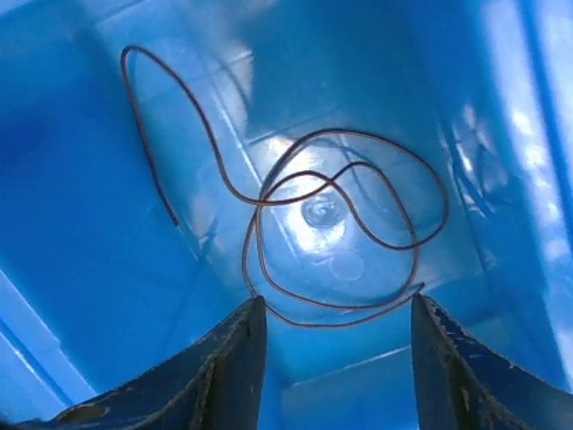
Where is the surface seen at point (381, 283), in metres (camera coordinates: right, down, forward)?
(0.048, 0.035, 0.270)

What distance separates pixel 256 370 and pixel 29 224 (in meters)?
0.082

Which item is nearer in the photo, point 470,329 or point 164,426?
point 164,426

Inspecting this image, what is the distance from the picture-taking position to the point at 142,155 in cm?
24.3

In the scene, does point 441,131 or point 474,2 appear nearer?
point 474,2

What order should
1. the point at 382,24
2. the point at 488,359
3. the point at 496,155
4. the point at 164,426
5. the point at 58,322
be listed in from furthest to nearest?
the point at 382,24 > the point at 58,322 > the point at 496,155 > the point at 488,359 > the point at 164,426

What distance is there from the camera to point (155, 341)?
0.204 meters

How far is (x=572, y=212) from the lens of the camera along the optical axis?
0.130 meters

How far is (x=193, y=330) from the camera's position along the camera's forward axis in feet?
0.770

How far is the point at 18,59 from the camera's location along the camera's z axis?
0.589 feet

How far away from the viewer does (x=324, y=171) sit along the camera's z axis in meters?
0.245

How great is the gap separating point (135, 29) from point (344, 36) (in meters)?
0.083

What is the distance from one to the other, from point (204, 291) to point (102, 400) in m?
0.176

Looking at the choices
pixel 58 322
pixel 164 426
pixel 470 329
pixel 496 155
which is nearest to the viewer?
pixel 164 426

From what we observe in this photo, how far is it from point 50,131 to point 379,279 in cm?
16.1

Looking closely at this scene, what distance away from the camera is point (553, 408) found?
2.72 inches

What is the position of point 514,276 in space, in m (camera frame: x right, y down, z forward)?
(0.081, 0.022, 0.184)

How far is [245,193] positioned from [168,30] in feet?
0.246

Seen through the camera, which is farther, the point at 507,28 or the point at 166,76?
the point at 166,76

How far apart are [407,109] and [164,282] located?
0.126 metres

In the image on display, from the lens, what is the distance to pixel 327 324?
0.926 feet

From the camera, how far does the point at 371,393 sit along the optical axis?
271 millimetres

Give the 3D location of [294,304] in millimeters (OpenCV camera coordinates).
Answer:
(5, 46, 278)
